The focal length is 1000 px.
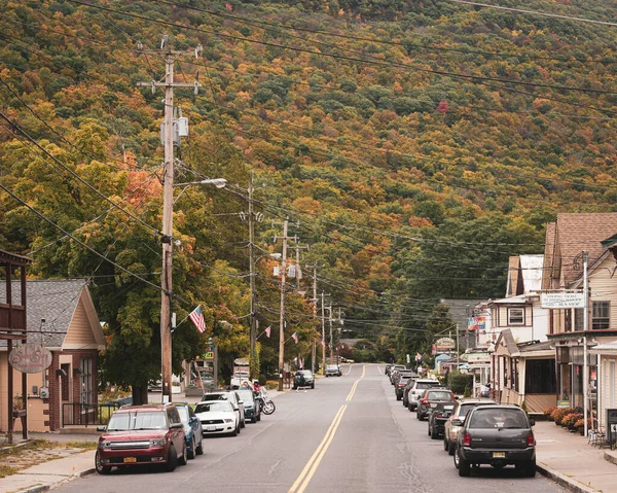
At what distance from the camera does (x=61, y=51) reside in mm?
76062

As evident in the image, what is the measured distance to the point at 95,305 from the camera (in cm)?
4241

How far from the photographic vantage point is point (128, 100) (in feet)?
260

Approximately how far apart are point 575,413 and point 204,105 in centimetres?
4575

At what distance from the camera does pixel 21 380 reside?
126 ft

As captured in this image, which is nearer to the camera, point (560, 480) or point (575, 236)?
point (560, 480)

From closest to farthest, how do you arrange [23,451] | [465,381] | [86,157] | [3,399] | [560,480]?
[560,480] → [23,451] → [3,399] → [86,157] → [465,381]

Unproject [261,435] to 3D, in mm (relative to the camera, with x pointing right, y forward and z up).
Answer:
(-1722, 36906, -6964)

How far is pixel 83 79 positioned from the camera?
76562mm

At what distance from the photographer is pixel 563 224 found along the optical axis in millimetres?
46781

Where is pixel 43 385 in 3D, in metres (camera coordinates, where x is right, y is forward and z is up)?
(-9.67, 36.62, -5.07)

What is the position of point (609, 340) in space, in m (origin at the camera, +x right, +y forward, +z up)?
(10.44, 34.81, -3.25)

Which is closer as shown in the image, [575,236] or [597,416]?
[597,416]

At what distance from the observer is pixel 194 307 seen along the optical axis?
141ft

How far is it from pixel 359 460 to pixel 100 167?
25432 mm

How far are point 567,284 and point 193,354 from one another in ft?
57.7

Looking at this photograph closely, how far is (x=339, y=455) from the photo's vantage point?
91.9 feet

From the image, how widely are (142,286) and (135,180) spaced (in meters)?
10.7

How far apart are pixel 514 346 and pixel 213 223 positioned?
18295mm

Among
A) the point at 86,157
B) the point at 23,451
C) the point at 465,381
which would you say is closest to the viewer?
the point at 23,451

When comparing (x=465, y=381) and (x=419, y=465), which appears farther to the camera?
(x=465, y=381)

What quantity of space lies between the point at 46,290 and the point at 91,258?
3634mm

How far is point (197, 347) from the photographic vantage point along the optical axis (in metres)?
44.1
